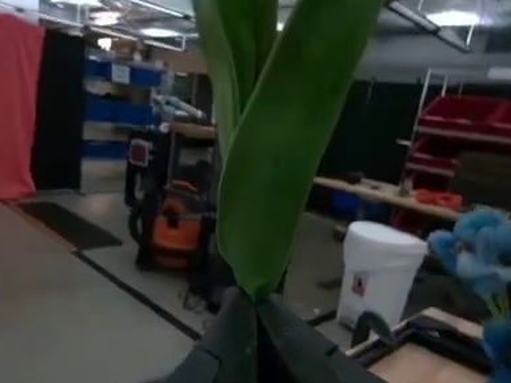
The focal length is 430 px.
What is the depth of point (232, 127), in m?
0.103
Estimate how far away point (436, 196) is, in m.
2.782
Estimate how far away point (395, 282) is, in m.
2.347
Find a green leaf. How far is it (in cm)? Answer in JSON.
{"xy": [290, 116], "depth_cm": 9.6}
